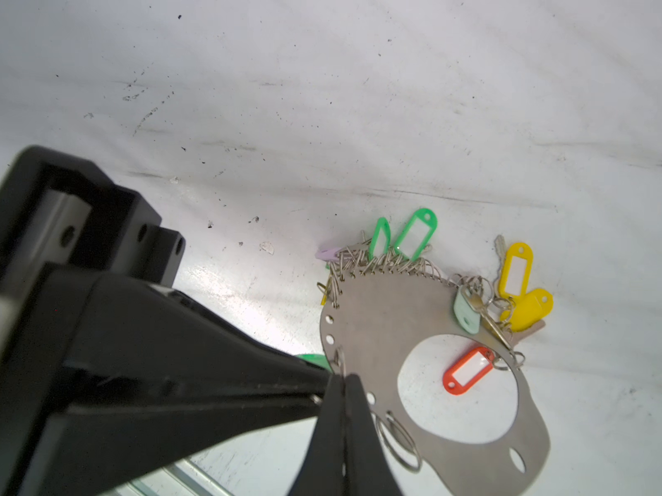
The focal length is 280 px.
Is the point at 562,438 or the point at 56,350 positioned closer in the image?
the point at 56,350

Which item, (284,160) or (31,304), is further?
(284,160)

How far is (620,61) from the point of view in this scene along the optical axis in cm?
21.5

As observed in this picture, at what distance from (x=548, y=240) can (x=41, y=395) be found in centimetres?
29.9

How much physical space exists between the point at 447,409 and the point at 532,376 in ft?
0.256

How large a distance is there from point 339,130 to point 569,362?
27.0cm

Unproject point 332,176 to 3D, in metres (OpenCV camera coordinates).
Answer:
(0.001, -0.057, 0.232)

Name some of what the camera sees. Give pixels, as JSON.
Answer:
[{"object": "keyring", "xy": [385, 317]}, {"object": "green tag", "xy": [313, 361]}]

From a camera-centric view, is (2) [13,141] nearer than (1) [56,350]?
No

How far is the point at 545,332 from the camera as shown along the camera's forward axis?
0.233 meters

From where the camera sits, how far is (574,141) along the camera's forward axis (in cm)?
22.1

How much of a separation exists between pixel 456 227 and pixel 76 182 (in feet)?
0.765

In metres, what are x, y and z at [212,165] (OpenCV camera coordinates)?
(-0.100, -0.066, 0.236)

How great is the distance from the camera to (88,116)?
9.35 inches

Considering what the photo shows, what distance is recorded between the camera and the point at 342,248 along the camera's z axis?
23.5 cm

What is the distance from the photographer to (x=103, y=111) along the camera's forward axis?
9.31 inches

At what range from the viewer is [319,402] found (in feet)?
0.331

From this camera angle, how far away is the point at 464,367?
0.238 m
